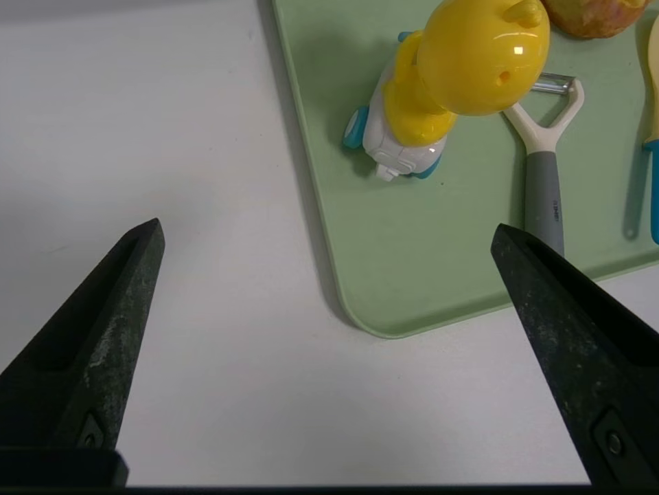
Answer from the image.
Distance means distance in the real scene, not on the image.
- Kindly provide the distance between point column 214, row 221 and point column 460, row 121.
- 177mm.
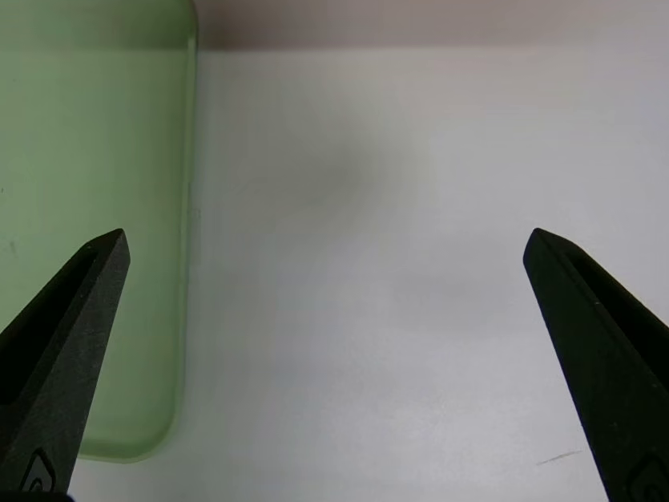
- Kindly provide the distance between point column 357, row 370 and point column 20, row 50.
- 263mm.
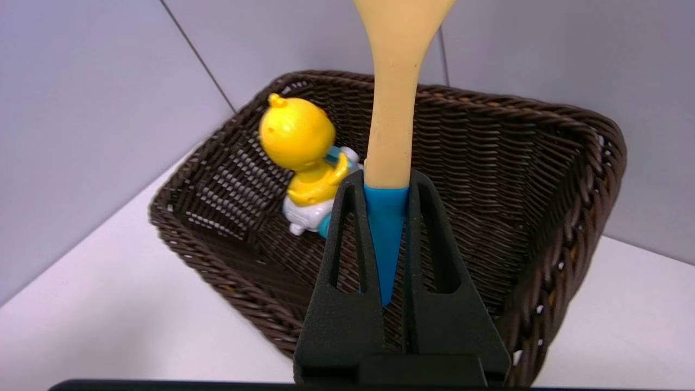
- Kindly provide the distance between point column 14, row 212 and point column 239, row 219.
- 301mm.
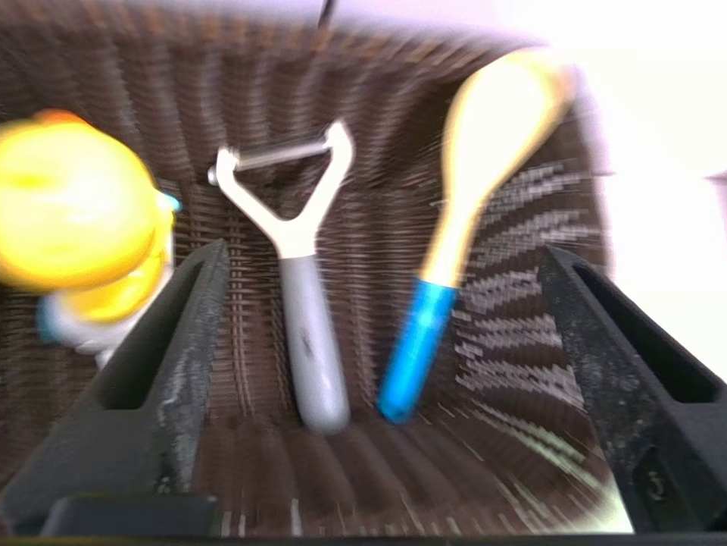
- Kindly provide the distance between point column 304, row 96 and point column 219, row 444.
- 164mm.
